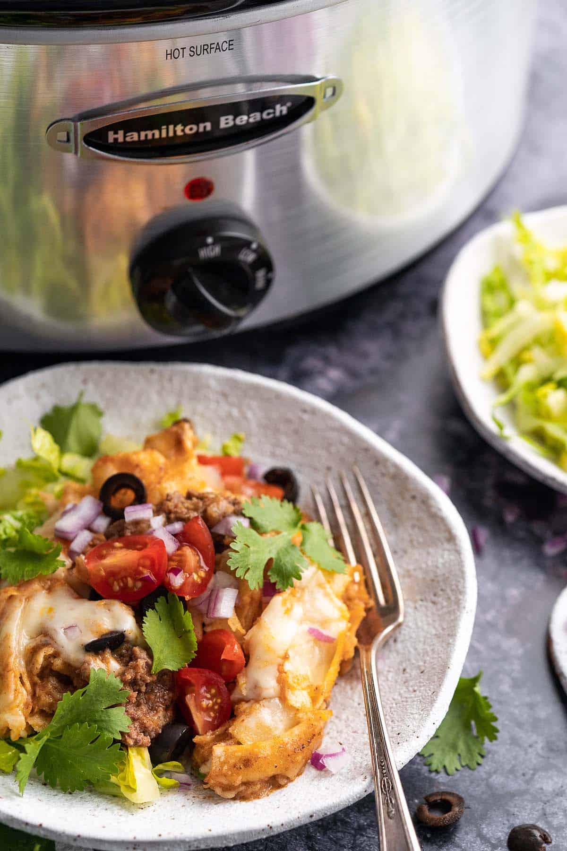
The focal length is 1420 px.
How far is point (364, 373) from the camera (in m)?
0.576
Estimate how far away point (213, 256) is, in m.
0.476
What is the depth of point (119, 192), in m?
0.463
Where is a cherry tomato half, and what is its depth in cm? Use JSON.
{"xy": [126, 567], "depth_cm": 43.2}
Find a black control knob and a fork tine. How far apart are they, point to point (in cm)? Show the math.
Black control knob: at (200, 270), depth ~ 47.9 cm
Fork tine: at (380, 538), depth ~ 47.7 cm
Difference in the image plane ~ 10.9 cm
Depth difference = 47.9 - 47.7 = 0.2 cm
Total distance = sqrt(difference in the image plane**2 + depth difference**2) = sqrt(10.9**2 + 0.2**2) = 10.9 cm
